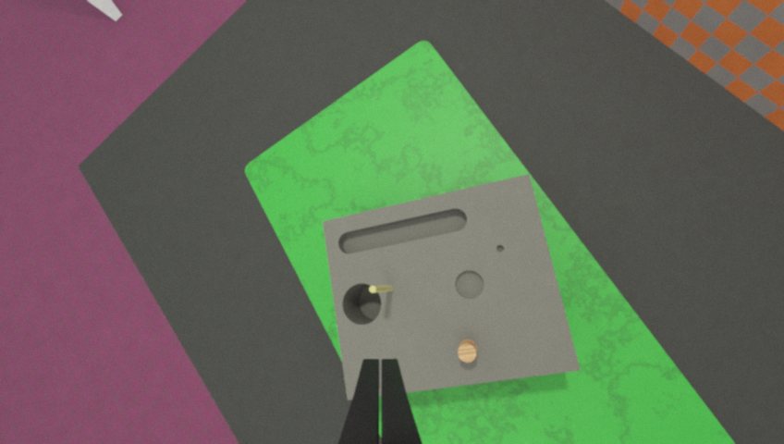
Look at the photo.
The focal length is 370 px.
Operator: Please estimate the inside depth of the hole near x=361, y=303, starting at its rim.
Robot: 5 centimeters
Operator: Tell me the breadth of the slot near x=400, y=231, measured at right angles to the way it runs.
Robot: 2 centimeters
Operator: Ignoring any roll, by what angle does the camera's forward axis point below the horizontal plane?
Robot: 74 degrees
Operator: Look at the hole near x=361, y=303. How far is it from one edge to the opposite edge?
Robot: 4 centimeters
